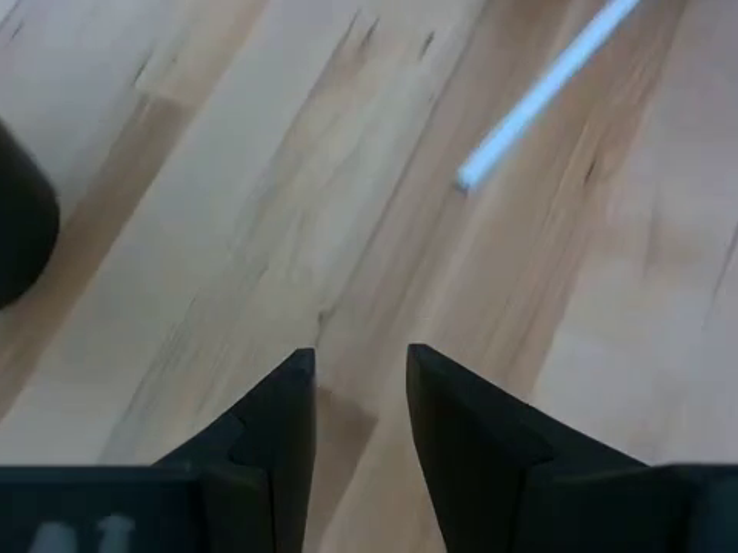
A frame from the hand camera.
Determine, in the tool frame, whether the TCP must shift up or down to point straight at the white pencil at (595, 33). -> Up.
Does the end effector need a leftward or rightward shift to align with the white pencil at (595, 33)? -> Right.
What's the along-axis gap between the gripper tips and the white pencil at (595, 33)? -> 14.1 cm.
